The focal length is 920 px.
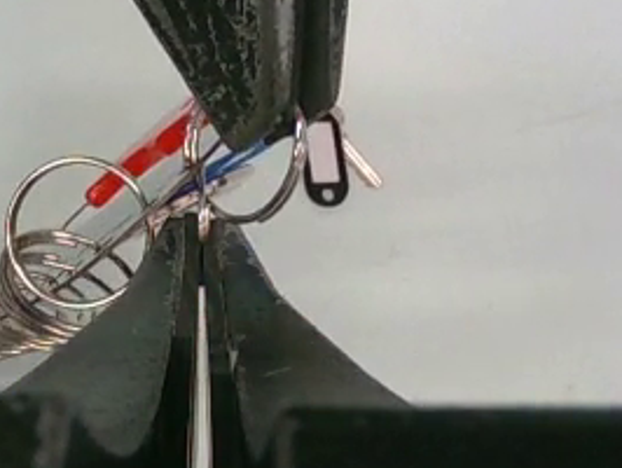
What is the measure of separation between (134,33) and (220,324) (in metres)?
0.333

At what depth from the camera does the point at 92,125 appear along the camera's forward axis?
38.8 cm

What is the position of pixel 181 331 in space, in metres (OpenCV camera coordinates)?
(-0.014, 0.010, 0.098)

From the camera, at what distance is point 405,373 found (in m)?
0.417

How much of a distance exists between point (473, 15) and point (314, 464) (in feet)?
1.609

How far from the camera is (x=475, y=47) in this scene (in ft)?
1.619

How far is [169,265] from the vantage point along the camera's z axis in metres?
0.119

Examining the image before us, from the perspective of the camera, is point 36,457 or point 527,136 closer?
point 36,457

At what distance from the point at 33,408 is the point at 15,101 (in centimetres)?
36.6

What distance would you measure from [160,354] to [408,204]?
36.0cm

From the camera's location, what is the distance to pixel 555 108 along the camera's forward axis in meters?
0.504

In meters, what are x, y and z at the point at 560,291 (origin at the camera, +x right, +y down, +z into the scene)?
(0.120, 0.027, 0.467)

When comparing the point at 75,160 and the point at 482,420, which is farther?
the point at 75,160

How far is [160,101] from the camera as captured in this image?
405 millimetres

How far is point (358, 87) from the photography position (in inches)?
17.87

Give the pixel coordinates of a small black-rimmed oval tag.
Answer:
[321,155]

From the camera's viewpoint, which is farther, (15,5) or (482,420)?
(15,5)

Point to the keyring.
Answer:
(258, 197)

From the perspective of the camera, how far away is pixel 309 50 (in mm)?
127
